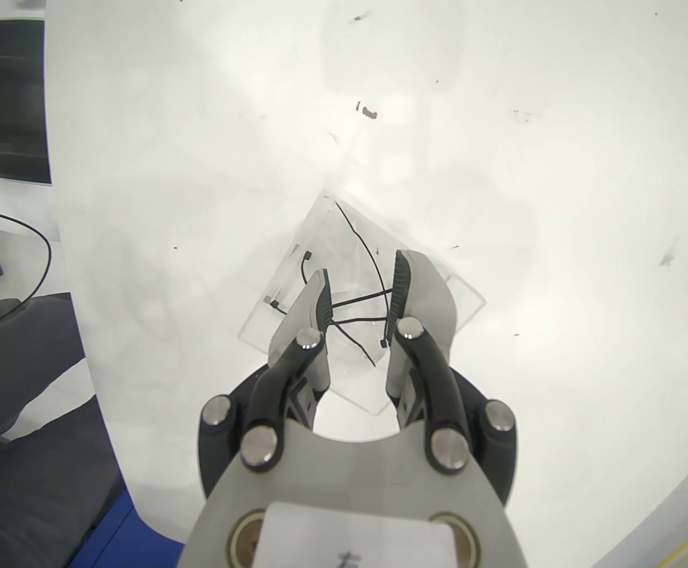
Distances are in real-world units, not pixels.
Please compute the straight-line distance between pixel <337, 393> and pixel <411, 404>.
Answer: Roughly 13.0 cm
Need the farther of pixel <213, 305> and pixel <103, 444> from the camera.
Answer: Pixel <103, 444>
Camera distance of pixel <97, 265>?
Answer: Roughly 17.2 cm
